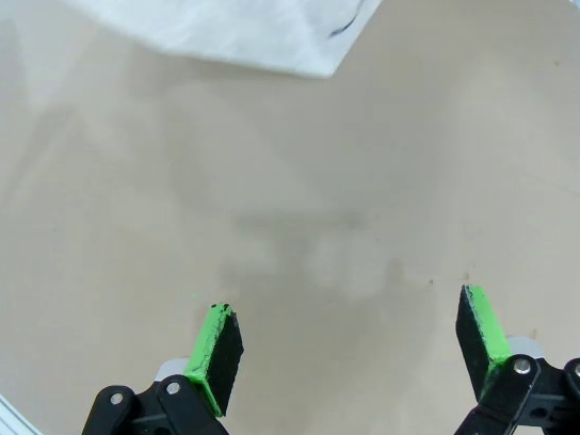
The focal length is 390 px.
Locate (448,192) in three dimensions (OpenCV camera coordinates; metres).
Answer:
(0.111, -0.018, 0.258)

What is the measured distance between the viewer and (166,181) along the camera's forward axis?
0.25m

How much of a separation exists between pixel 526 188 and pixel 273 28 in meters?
0.23

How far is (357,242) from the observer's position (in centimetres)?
25.3

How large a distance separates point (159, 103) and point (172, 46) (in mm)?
47

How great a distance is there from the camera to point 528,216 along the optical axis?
0.26 meters

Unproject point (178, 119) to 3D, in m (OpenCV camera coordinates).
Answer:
(-0.078, -0.067, 0.257)

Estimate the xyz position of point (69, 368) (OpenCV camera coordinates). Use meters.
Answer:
(-0.163, 0.110, 0.239)

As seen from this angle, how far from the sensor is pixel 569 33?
275mm

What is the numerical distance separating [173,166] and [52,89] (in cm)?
12.8

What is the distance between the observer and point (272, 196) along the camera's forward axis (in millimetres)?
254

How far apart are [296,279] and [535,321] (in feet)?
0.62

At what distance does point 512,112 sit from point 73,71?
0.35m

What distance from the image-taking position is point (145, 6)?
265mm

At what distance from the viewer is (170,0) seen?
0.871ft

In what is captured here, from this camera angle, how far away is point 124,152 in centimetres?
25.4

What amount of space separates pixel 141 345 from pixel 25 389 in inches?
4.71

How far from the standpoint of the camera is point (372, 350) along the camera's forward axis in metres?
0.25
